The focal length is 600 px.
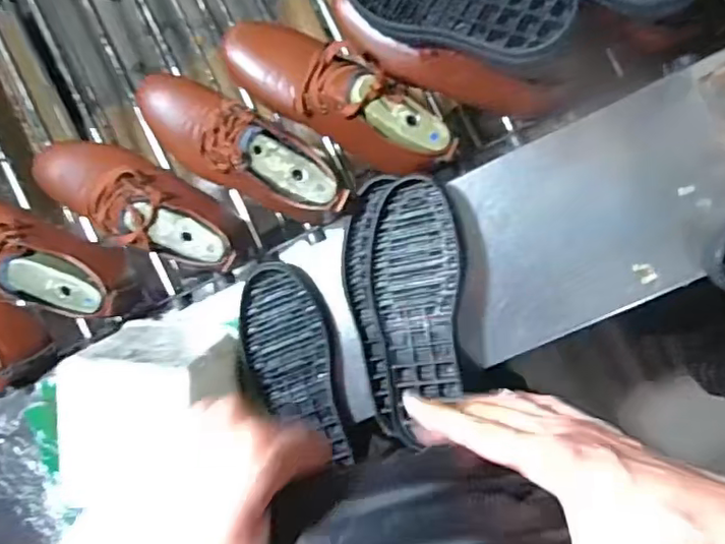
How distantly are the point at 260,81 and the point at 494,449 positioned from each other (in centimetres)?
47.6

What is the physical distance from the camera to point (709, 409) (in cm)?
131.1

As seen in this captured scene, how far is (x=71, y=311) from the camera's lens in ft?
2.210

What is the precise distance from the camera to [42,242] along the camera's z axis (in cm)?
71.9

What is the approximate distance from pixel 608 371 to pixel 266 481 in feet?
4.345

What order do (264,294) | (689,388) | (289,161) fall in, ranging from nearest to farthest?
(289,161) < (264,294) < (689,388)

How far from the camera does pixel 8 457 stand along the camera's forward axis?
772 millimetres

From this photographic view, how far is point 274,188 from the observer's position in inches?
24.94

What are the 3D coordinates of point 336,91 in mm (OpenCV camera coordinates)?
(-27, -182, 598)

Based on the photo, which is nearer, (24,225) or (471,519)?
(471,519)

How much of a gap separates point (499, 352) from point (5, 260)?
1.863 feet

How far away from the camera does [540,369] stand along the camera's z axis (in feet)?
4.825

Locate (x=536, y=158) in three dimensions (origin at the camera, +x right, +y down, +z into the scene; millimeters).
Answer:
(192, -127, 677)

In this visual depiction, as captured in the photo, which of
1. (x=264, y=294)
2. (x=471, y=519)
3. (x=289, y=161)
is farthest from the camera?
(x=264, y=294)

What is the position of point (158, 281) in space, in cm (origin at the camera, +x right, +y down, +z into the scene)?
(-26.5, 1.1, 76.4)

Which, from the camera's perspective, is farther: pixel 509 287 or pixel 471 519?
pixel 509 287

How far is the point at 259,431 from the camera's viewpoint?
260 mm

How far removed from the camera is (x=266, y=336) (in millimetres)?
695

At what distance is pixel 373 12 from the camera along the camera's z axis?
0.631 m

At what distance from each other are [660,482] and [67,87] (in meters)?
1.216

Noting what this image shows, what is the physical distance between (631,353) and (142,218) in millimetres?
1166

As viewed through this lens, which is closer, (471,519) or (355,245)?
(471,519)

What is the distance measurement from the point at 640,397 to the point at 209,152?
1.158m
